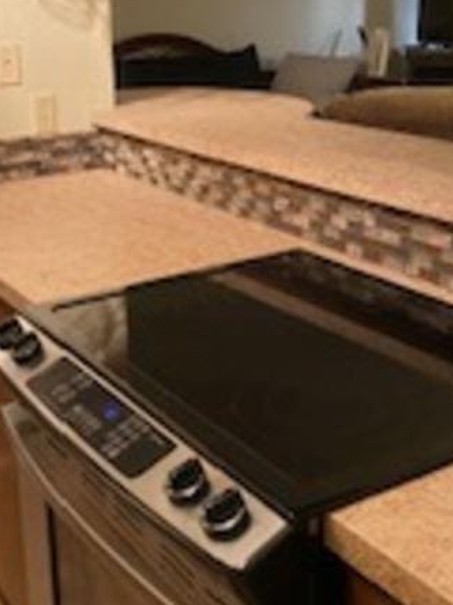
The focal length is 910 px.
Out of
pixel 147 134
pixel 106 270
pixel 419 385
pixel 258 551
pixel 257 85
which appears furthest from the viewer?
pixel 257 85

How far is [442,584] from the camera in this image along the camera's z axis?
0.82 meters

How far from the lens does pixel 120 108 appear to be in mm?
2620

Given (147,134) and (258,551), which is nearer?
(258,551)

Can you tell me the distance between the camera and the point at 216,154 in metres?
2.01

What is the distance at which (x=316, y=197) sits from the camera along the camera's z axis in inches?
70.6

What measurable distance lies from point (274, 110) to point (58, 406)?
1.51m

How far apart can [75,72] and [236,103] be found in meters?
0.51

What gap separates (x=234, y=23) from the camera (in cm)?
597

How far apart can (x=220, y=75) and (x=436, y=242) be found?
4.35m

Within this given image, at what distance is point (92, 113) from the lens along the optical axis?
101 inches

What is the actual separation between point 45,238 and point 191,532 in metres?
1.09

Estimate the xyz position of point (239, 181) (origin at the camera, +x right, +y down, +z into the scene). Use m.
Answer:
(0.03, -0.27, 2.01)

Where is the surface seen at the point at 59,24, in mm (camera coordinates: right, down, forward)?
(-457, -760, 2432)

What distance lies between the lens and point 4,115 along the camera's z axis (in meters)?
2.42

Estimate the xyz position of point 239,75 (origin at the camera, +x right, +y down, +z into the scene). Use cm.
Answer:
(8, -145, 572)

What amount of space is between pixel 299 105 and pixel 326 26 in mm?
4038

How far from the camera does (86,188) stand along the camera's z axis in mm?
2359

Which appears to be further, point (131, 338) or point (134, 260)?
point (134, 260)

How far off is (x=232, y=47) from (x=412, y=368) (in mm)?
5089

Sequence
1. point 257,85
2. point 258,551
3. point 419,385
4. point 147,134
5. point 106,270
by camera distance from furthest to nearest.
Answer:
point 257,85
point 147,134
point 106,270
point 419,385
point 258,551

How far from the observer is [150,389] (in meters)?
1.19

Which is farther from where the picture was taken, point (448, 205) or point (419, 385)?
point (448, 205)
